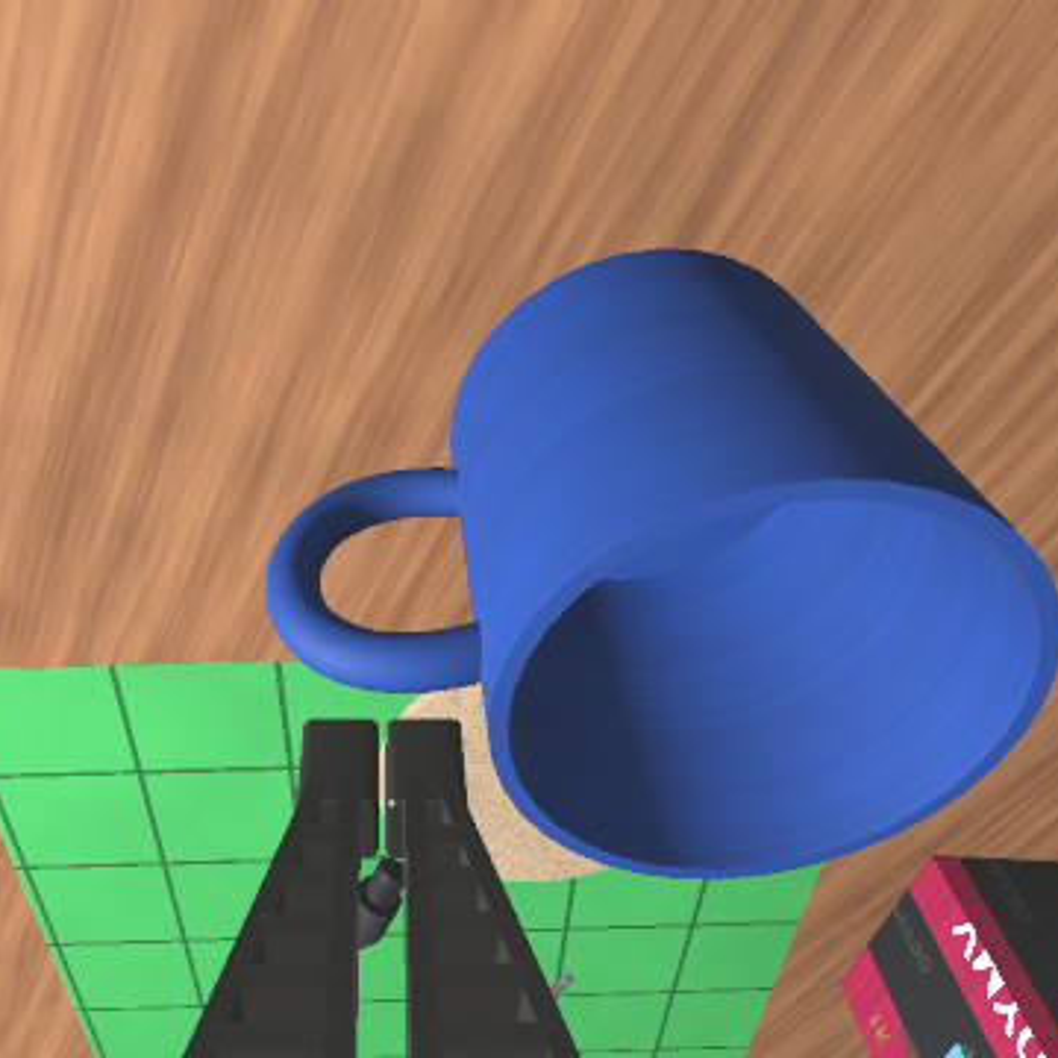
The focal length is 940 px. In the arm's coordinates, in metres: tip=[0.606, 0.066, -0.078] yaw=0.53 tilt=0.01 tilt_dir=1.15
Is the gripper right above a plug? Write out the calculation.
Plug: pixel (380, 900)
Where the gripper would land: (381, 689)
Offset right in the image ~ 0.000 m
Offset up in the image ~ -0.153 m
Image right, in the arm's axes = (cos(yaw), sin(yaw)) = (cos(0.53), sin(0.53)) = (0.863, 0.506)
Image up, in the arm's axes = (-sin(yaw), cos(yaw)) = (-0.506, 0.863)
Move = offset right * image right + offset up * image up = 0.000 * (0.863, 0.506) + (-0.153) * (-0.506, 0.863) = (0.077, -0.132) m
New position = tip + move = (0.606, 0.066) + (0.077, -0.132) = (0.683, -0.066) m
Length of the move = sqrt(0.077**2 + (-0.132)**2) = 0.153 m
Lined up (within 0.02 m)? 0.153 >= 0.02, so no
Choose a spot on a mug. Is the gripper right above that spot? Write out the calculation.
Mug: pixel (721, 630)
Where the gripper would land: (381, 689)
Offset right in the image ~ 0.074 m
Offset up in the image ~ -0.030 m (measured in the arm's xy plane; from this camera angle, the point appears above the landing spot)
Image right, in the arm's axes = (cos(yaw), sin(yaw)) = (cos(0.53), sin(0.53)) = (0.863, 0.506)
Image up, in the arm's axes = (-sin(yaw), cos(yaw)) = (-0.506, 0.863)
Move = offset right * image right + offset up * image up = 0.074 * (0.863, 0.506) + (-0.030) * (-0.506, 0.863) = (0.079, 0.012) m
New position = tip + move = (0.606, 0.066) + (0.079, 0.012) = (0.685, 0.078) m
Length of the move = sqrt(0.079**2 + 0.012**2) = 0.080 m
Lined up (within 0.02 m)? 0.080 >= 0.02, so no
